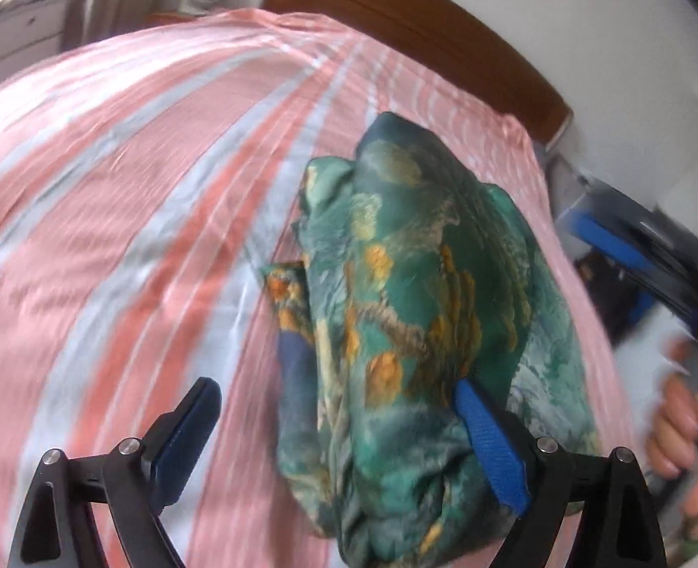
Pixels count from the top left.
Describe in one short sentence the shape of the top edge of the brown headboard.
The top edge of the headboard looks curved.
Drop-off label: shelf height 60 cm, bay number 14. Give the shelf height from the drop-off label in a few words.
60 cm
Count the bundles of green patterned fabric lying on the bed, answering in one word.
One
Let me know the depth of the spot at pixel (477, 102). (Unit: cm)
119.8
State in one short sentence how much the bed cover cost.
I can't tell from the photo how much the bed cover cost.
